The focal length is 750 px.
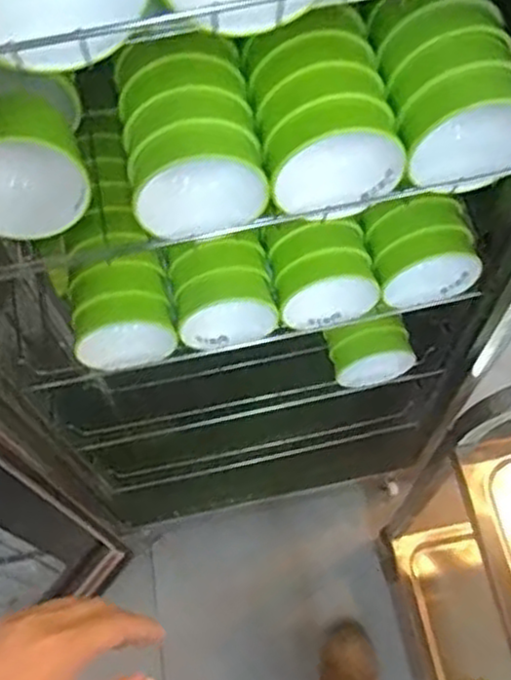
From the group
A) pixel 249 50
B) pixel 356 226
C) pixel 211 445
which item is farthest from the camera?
pixel 211 445

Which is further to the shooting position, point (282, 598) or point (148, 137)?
point (282, 598)

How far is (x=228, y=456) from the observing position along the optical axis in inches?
51.27

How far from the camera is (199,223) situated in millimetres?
673

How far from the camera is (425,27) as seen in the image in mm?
625

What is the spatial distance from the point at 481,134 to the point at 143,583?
1.15 m

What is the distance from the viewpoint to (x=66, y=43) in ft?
1.39

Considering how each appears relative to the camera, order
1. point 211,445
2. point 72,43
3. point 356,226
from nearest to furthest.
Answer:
1. point 72,43
2. point 356,226
3. point 211,445

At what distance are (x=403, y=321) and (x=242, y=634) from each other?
0.77 metres

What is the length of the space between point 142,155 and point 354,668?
1.14 metres

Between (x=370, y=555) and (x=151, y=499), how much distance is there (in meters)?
0.46

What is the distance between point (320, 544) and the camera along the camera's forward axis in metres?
1.50

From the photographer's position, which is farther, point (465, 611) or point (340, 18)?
point (465, 611)

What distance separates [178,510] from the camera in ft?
4.63

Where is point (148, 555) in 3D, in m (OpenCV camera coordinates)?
(-0.216, 0.437, 1.496)

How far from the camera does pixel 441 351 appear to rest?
3.566 ft

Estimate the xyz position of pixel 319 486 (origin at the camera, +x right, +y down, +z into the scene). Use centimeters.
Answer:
(12.8, 29.5, 149.8)

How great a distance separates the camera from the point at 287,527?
1.51 metres

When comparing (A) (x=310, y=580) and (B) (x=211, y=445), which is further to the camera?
(A) (x=310, y=580)

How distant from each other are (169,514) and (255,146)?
3.044 ft

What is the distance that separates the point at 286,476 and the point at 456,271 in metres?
0.76

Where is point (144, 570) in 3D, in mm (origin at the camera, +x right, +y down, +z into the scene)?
(-223, 466, 1492)

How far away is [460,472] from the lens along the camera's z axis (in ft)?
2.81
